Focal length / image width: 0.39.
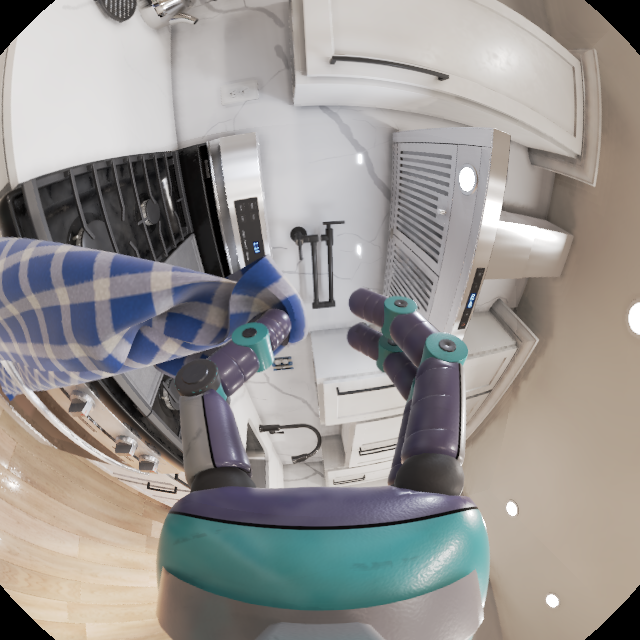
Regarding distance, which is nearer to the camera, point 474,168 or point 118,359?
point 118,359

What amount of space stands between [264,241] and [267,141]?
34.4 centimetres

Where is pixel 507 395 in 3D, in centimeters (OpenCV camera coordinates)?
(130.7, 52.6, 134.8)

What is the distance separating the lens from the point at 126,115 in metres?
0.312

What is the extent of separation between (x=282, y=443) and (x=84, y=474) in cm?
150.3

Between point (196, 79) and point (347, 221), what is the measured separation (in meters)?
0.762

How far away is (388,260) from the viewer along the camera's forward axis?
0.952 metres

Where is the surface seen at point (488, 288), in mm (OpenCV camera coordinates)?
(904, -169, 1126)

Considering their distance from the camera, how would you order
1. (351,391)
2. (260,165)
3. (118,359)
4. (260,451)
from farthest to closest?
(260,451), (351,391), (260,165), (118,359)

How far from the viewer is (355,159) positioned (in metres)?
0.722

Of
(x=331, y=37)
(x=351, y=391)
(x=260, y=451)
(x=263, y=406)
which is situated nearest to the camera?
(x=331, y=37)

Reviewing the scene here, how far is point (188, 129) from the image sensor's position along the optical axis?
1.891 ft

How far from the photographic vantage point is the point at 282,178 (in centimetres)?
74.1

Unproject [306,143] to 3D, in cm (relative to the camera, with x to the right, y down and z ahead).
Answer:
(-4.4, -57.5, 67.5)

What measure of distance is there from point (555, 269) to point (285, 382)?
158.8 centimetres

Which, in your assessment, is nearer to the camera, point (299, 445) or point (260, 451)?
point (260, 451)

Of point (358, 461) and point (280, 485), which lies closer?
point (358, 461)

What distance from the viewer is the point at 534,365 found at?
110.4 cm

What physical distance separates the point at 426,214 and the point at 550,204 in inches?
39.85

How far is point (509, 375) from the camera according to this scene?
108.4 centimetres

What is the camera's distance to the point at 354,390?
936mm

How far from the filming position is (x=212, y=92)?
512 millimetres

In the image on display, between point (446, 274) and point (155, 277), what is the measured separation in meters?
0.608
